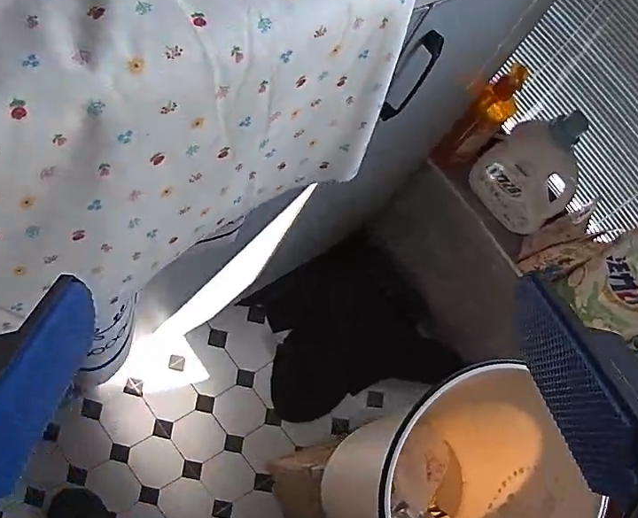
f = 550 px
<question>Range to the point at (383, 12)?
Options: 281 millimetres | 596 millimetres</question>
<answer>281 millimetres</answer>
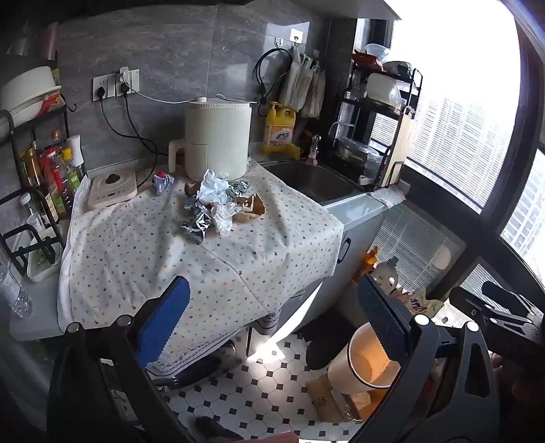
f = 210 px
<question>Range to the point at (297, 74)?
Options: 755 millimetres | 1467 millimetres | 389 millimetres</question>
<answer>755 millimetres</answer>
